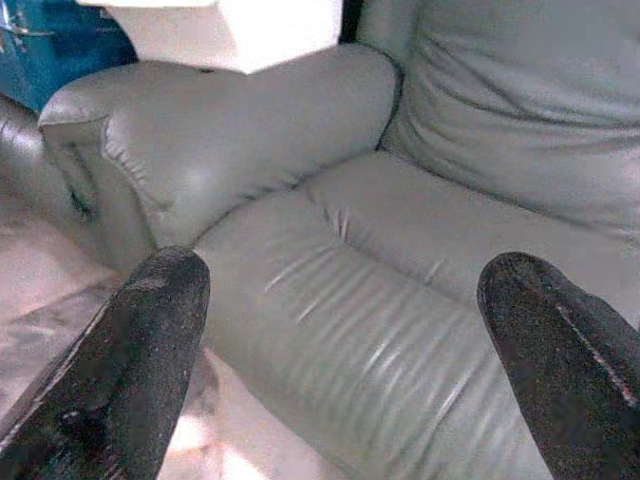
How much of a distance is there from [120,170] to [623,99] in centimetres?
75.6

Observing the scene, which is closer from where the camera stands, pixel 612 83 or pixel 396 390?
pixel 396 390

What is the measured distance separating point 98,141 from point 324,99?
0.379 m

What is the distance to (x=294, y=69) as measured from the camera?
0.759 meters

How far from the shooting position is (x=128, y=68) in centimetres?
80.0

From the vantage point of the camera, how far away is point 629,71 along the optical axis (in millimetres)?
642

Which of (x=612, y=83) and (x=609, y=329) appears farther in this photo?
(x=612, y=83)

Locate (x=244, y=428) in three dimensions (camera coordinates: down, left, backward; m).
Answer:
(0.383, 0.152, -0.868)

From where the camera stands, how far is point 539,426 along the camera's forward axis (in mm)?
80

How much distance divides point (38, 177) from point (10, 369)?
451 millimetres

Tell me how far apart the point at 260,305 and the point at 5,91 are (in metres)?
0.865

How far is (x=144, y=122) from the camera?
628 mm

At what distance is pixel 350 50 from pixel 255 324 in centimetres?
61.8

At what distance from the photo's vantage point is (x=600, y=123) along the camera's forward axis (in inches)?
26.97

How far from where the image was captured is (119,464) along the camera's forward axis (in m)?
0.062

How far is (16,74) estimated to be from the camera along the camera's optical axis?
2.839 feet

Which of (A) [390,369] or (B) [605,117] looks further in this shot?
(B) [605,117]

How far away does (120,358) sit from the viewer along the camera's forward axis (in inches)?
2.48

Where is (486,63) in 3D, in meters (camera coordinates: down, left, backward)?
(-0.301, -0.284, -0.735)

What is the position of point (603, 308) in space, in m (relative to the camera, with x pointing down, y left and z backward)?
(0.012, -0.049, -0.074)

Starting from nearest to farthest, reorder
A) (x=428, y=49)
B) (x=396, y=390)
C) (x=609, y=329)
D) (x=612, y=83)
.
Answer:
(x=609, y=329)
(x=396, y=390)
(x=612, y=83)
(x=428, y=49)

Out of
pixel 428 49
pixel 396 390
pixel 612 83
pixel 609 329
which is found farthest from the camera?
pixel 428 49

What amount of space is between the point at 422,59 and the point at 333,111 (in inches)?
9.05
